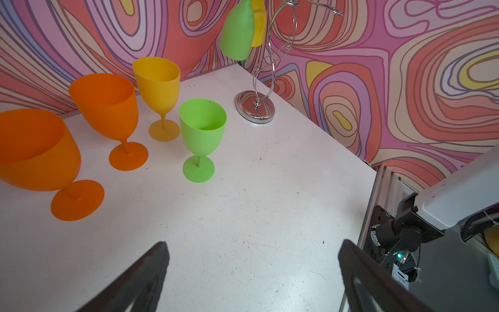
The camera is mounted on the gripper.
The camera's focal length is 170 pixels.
To come in line with the gripper, the yellow goblet @ (156, 72) has to travel across the image to the right.
Decreasing the gripper's distance from the orange goblet @ (103, 93) requires a lateral move to the left.
Gripper direction (vertical, image) to get away from the orange goblet @ (103, 93): down.
